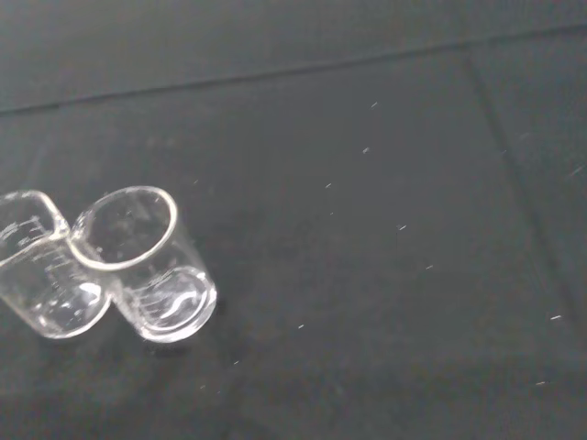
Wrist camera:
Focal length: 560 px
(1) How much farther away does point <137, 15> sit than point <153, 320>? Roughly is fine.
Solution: 0.36 metres
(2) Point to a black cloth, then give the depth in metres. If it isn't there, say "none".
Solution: <385, 274>, 0.41 metres
